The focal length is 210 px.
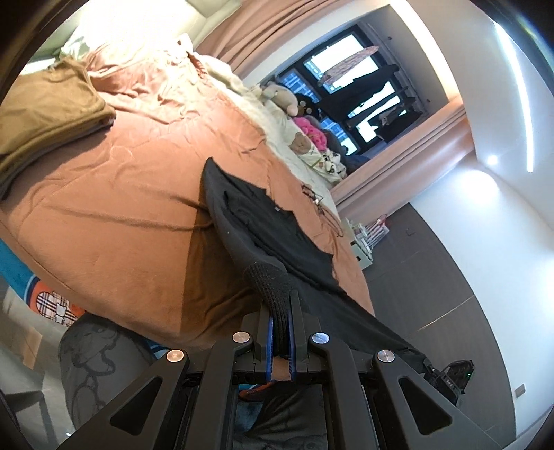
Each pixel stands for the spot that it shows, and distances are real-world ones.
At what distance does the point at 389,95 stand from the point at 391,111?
21.0cm

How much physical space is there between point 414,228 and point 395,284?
62.2 centimetres

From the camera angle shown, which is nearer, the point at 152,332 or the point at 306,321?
the point at 306,321

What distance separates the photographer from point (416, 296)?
4.928ft

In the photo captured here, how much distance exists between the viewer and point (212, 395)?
0.158ft

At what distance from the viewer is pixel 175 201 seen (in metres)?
0.379

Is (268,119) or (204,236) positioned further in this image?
(268,119)

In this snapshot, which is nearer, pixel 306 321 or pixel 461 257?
pixel 306 321

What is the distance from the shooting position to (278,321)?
9.7 cm

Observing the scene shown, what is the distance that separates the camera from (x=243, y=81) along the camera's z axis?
1373 millimetres

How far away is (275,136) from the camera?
3.941 feet

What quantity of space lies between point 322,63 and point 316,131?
43.17 inches

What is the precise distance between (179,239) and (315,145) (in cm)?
177.0

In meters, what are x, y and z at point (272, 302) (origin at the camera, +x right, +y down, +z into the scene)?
(-0.003, 0.031, 0.103)

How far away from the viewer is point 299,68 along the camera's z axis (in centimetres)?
191.5

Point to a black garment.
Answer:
(262, 221)

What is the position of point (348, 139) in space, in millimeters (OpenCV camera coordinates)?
(911, -1307, 2457)

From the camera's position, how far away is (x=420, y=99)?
5.545 feet

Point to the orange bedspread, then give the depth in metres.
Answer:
[114,215], 0.249 metres
